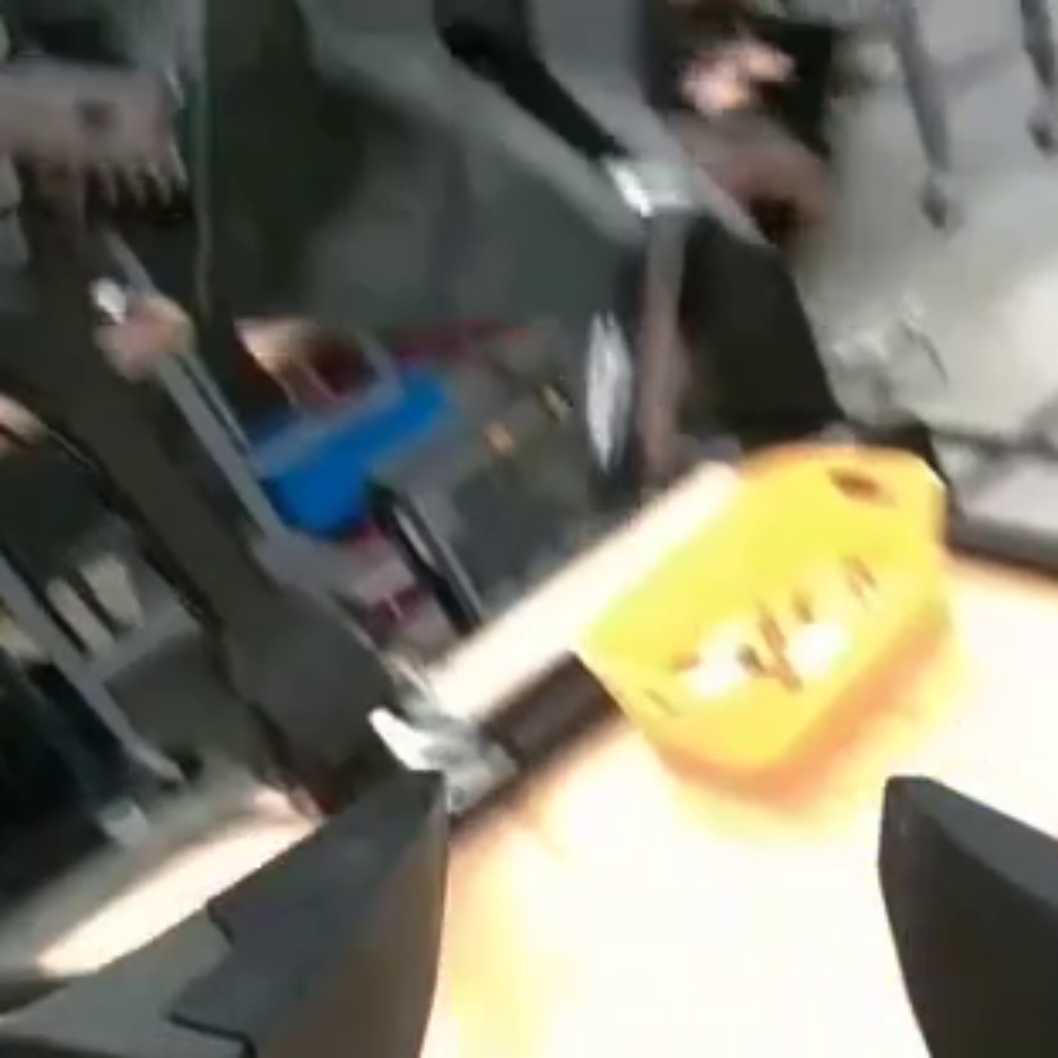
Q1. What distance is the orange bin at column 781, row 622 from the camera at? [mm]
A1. 685

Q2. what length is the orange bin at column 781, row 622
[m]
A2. 0.218

